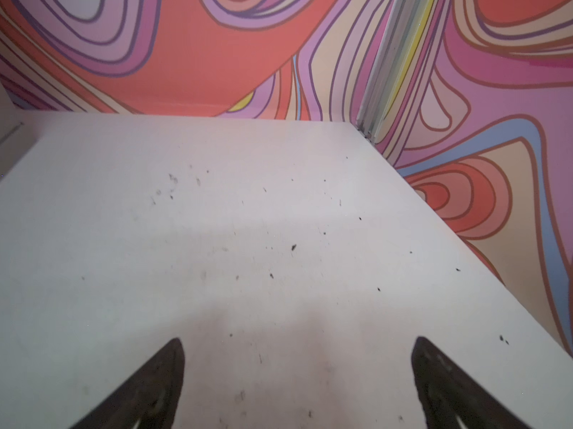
Input: In terms of distance to the camera, which is greater: the spot at pixel 303,311 or the spot at pixel 467,89?
Output: The spot at pixel 467,89 is the more distant one.
Input: Does the spot at pixel 487,272 lie beyond 100 millimeters of the camera?
Output: yes
Input: Which is the more faraway one, the spot at pixel 403,109 or the spot at pixel 77,45?
Output: Farther: the spot at pixel 403,109
Input: what depth is the spot at pixel 43,285 at
Give it in mm. No need to be exact.
Output: It's 173 millimeters away.
Input: Where along the depth axis is the spot at pixel 280,277, counting from the camera? Give it in mm. No need to be exact.
Output: Depth: 202 millimeters.
Input: Q: distance between the spot at pixel 487,272 and the spot at pixel 403,109? Give it in mm. No need to be exact.
Output: About 306 millimeters.
Input: how far is the spot at pixel 280,277 from the spot at pixel 77,45 in real life
Give it in mm. No need to be exact.
Output: Around 402 millimeters.
